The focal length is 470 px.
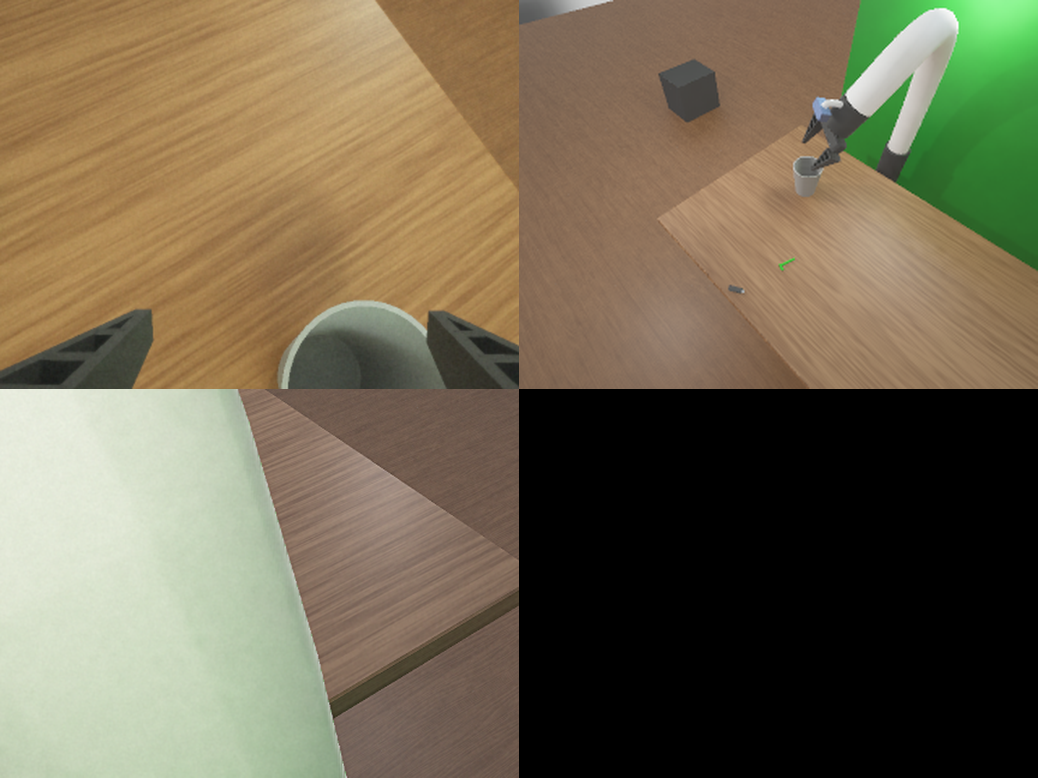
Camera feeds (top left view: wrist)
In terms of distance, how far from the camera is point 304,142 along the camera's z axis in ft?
1.28

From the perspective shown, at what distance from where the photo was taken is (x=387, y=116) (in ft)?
1.33

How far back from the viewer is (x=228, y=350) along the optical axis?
33.7cm

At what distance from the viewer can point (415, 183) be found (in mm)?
391

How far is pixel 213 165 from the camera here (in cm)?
37.6

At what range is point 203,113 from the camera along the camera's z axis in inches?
15.29

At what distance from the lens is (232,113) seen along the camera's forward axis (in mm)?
391

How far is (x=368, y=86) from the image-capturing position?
41.3 centimetres

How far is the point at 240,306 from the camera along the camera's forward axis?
1.137 ft
